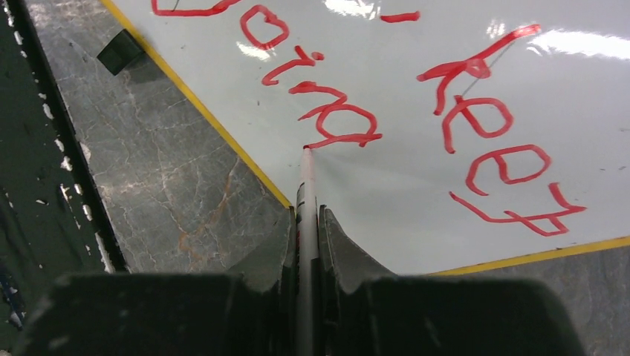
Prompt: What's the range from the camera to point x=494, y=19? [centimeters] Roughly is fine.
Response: 12

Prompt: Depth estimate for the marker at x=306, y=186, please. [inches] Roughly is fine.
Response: 6

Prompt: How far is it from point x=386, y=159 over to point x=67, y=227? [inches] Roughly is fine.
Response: 8

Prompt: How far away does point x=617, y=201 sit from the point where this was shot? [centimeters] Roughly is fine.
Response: 15

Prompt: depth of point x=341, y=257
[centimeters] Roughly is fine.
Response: 9

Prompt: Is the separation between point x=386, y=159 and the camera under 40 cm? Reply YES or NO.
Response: YES

